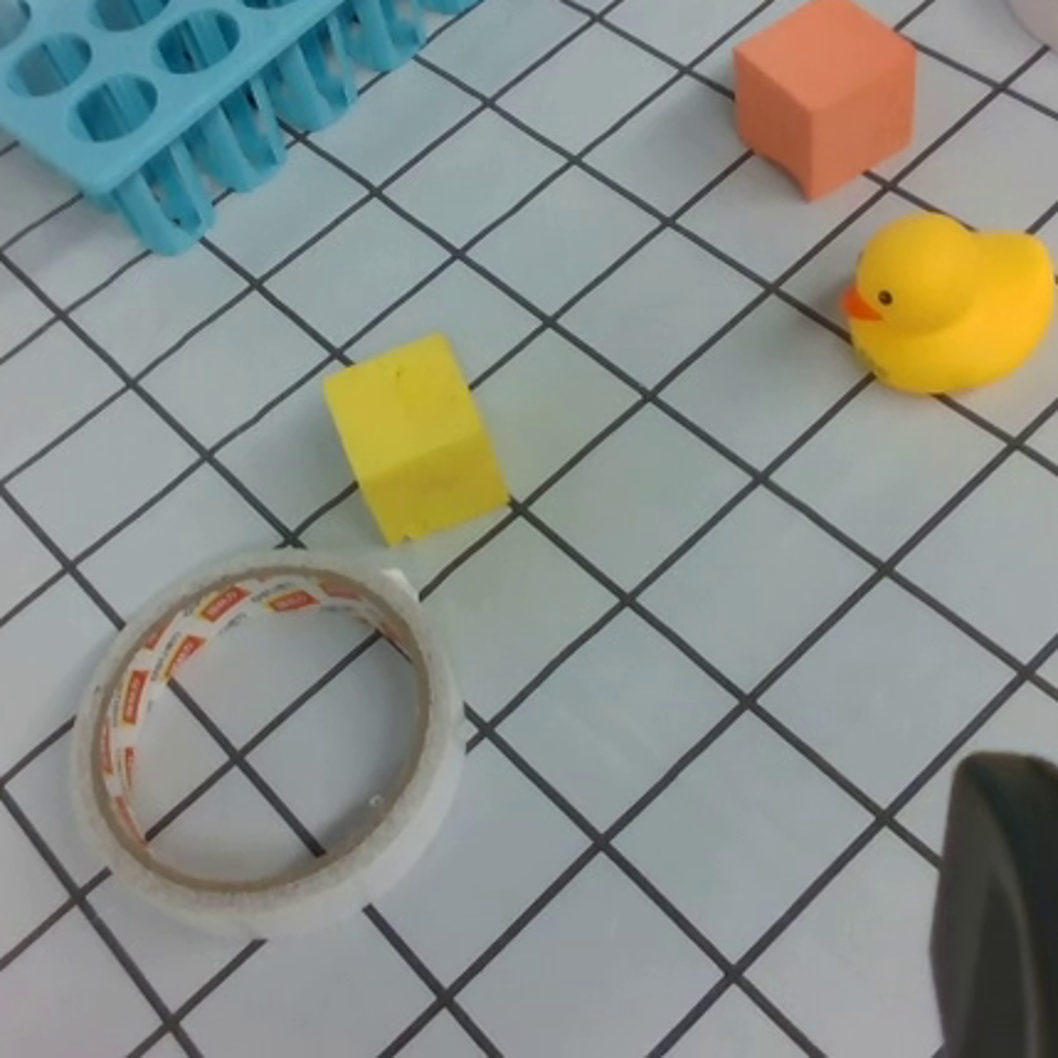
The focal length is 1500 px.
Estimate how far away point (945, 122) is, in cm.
44.2
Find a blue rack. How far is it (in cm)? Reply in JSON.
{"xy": [149, 82], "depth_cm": 43.8}
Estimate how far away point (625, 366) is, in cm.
41.2
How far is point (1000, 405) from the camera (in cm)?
38.4
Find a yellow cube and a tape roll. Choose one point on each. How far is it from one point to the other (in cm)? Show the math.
Yellow cube: at (400, 405), depth ≈ 37.2 cm
Tape roll: at (225, 595), depth ≈ 37.6 cm
Difference in the image plane ≈ 6.5 cm
Depth difference = 37.6 − 37.2 = 0.4 cm
Distance = √(difference in the image plane² + depth difference²) = √(6.5² + 0.4²) = 6.5 cm
